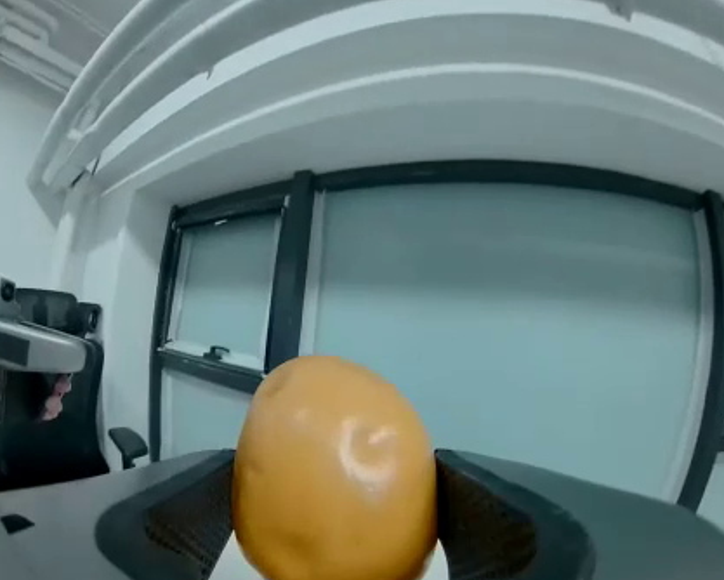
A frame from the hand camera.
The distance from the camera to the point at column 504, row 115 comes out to 66.7 cm.
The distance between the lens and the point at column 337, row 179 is 108.0 cm.
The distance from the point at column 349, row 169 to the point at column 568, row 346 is 105.7 cm.
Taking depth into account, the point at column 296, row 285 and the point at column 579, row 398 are 112.3 cm apart.
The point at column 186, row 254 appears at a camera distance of 138.0 cm.
